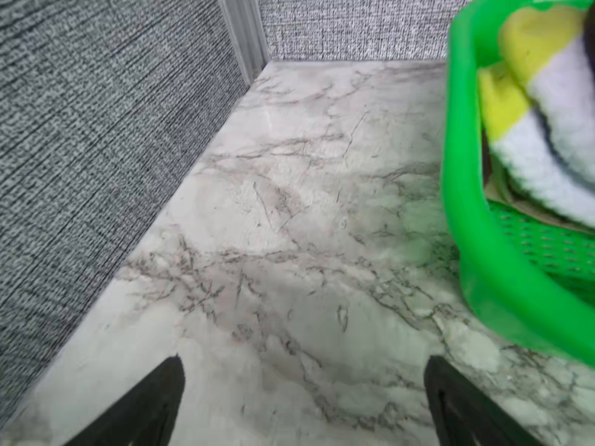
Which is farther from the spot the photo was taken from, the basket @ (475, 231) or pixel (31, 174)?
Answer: Pixel (31, 174)
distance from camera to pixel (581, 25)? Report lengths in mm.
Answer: 119 millimetres
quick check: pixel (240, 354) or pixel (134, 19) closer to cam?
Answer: Pixel (240, 354)
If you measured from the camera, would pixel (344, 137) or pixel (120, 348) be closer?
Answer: Pixel (120, 348)
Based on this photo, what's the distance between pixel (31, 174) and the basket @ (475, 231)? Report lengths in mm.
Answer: 328 millimetres
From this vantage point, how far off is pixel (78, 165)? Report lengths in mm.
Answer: 249 millimetres
